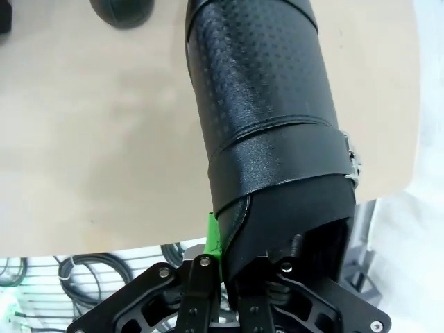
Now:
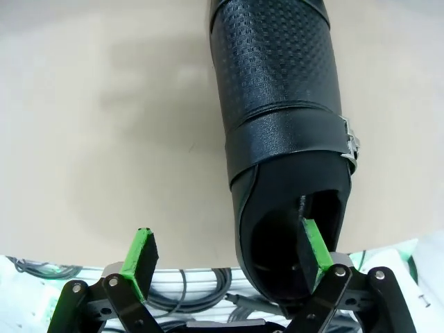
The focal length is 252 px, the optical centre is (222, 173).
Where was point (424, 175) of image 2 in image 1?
hidden
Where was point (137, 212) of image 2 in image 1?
[19, 216]
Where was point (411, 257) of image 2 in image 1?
hidden
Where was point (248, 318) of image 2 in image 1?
hidden
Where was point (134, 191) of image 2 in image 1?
[14, 203]
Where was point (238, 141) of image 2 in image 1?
moved
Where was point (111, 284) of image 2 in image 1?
on the gripper
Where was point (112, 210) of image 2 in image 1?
[7, 216]
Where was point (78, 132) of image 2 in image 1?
out of view
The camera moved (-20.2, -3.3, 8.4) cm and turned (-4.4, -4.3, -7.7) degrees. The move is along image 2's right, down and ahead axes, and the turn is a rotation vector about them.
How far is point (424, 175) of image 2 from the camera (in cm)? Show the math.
Same point in image 1: hidden, so can't triangulate
Depth by eye ≈ 24.1 cm
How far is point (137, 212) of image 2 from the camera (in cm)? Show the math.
Same point in image 1: (19, 216)
Lens distortion: too large to triangulate
Depth by eye ≈ 21.4 cm
